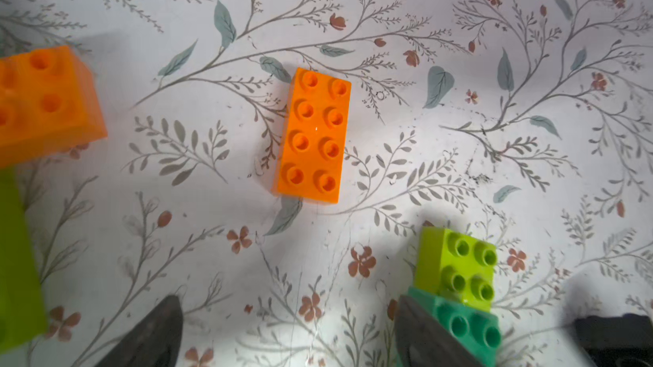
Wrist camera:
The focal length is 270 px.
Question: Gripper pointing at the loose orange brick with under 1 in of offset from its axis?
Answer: No

